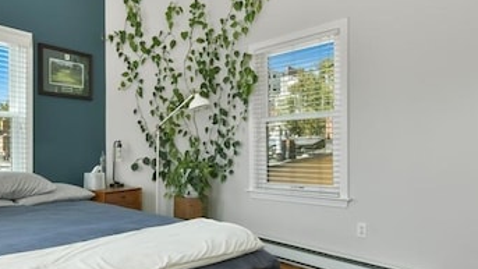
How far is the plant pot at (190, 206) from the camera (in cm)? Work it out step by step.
Endpoints: (173, 207), (207, 207)
True span: about 32.7 cm
Span in the image = 207 - 173 = 34 px
Focal length: about 360 px
Depth = focal length * true span / span in the image = 360 * 32.7 / 34 = 346.2 cm
